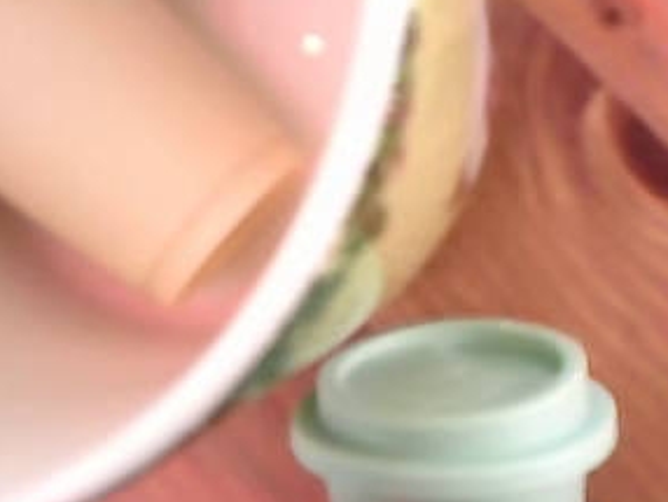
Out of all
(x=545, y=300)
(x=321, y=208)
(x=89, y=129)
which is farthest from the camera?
(x=545, y=300)

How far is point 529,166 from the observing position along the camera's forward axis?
0.136 meters

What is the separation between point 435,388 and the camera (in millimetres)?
113

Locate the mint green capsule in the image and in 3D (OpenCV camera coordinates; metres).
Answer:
(454, 400), at (0.013, 0.016, 0.110)

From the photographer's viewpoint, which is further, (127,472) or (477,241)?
(477,241)

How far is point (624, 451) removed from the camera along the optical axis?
0.134 m

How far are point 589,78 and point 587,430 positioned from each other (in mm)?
48

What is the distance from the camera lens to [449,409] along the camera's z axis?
107 millimetres

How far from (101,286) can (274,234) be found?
2.7cm

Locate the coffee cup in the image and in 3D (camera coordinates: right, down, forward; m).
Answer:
(405, 99), at (0.004, -0.009, 0.062)

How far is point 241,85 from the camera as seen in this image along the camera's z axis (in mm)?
128

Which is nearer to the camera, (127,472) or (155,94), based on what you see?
(127,472)

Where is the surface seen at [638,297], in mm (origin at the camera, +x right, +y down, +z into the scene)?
(39, 6, 132)

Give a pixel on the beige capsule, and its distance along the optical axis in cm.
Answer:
(57, 71), 11.3 cm

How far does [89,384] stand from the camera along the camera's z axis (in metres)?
0.112

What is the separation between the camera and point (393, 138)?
0.205 feet

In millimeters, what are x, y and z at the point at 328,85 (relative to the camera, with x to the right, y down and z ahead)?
(-1, -21, 136)

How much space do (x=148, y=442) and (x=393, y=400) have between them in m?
0.050

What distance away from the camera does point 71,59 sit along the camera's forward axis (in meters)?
0.114

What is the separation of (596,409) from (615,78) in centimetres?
4.4
